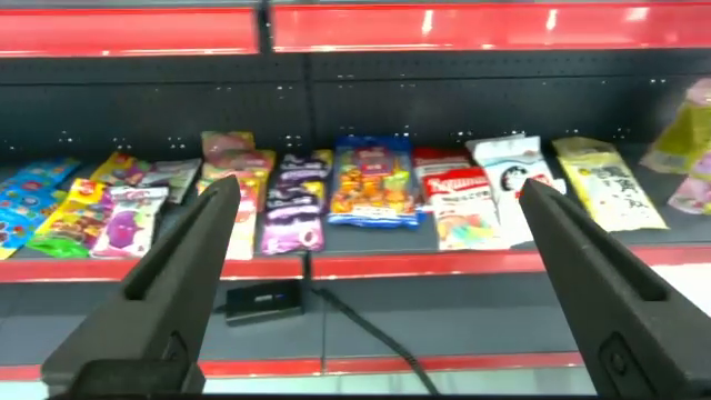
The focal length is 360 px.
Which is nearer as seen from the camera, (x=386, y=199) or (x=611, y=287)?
(x=611, y=287)

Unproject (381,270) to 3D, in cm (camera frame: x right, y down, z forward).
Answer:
(5.1, 11.0, 64.2)

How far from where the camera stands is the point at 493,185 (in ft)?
2.255

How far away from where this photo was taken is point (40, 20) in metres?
0.327

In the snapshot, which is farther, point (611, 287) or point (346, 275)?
point (346, 275)

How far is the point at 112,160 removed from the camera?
2.579 ft

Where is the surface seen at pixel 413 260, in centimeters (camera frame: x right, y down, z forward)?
(10.7, 9.1, 63.7)

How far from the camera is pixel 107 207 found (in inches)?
27.96

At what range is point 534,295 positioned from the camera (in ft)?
3.301

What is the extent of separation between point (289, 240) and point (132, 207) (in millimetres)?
318

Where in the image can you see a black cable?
(381, 336)

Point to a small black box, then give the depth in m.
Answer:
(263,300), 0.951 m

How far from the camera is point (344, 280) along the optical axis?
1026 mm

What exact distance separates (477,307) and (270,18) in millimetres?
892

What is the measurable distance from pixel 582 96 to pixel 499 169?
0.250 meters

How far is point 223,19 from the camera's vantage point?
0.331 metres

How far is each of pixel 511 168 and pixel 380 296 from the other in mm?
494

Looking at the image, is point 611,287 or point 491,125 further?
point 491,125

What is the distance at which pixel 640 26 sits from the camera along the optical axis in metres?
0.332
